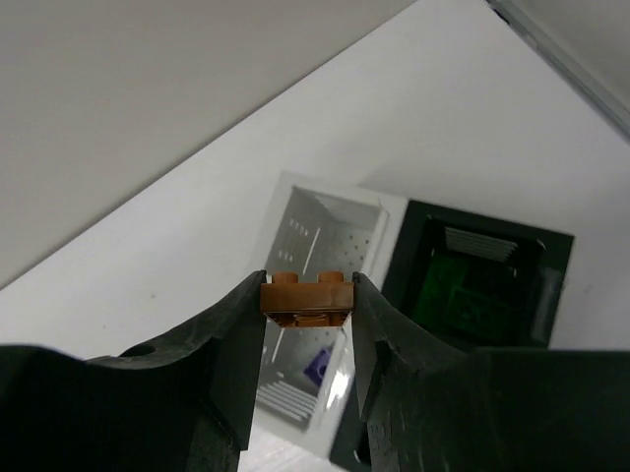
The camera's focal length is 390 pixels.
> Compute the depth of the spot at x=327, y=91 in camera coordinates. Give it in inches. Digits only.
18.9
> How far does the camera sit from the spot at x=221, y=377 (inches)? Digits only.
3.3
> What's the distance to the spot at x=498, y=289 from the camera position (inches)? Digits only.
13.4
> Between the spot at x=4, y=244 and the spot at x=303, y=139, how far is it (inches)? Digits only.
16.2
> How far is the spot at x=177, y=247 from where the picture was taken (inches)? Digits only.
19.3
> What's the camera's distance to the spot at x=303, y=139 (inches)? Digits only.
18.6
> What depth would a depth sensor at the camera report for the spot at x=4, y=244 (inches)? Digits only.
19.5
